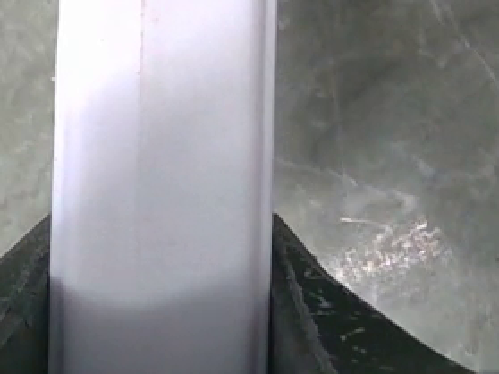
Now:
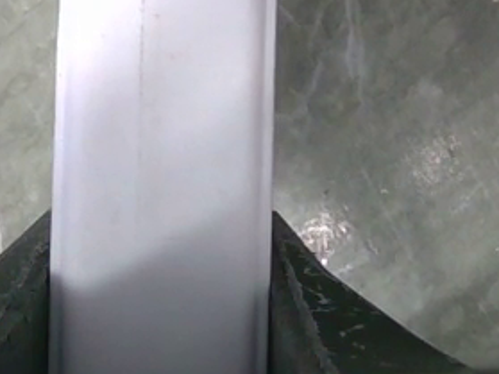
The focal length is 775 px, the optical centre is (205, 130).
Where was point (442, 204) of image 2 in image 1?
out of view
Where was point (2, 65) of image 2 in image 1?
hidden
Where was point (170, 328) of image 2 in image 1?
moved
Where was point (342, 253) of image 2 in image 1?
out of view
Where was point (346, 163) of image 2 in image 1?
out of view
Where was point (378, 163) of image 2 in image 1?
out of view
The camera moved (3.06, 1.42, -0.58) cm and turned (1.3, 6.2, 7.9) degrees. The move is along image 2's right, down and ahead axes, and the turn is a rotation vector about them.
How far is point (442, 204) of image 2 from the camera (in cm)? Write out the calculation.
Match in image 1: out of view, so can't triangulate
Depth ~ 25.1 cm
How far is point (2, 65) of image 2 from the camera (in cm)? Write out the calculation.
Match in image 1: hidden, so can't triangulate
Depth ~ 26.0 cm
